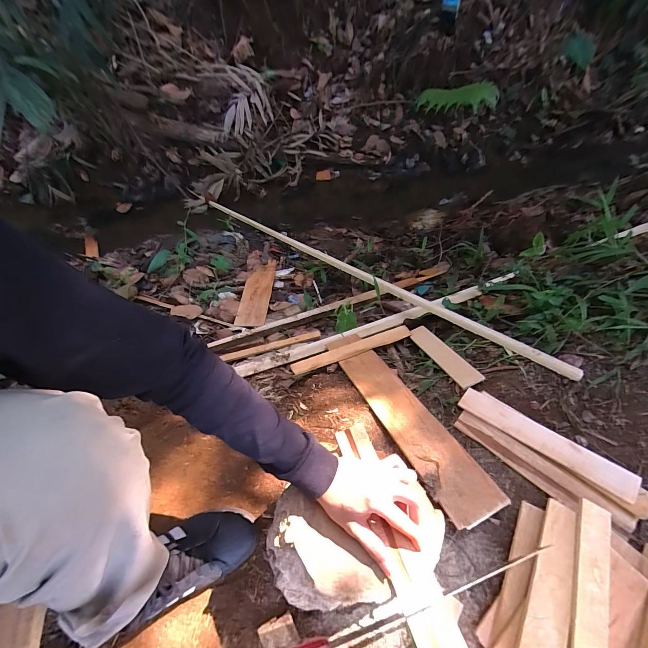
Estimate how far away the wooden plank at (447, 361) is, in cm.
78.6
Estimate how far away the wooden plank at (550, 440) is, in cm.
56.4
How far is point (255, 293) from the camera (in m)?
1.125
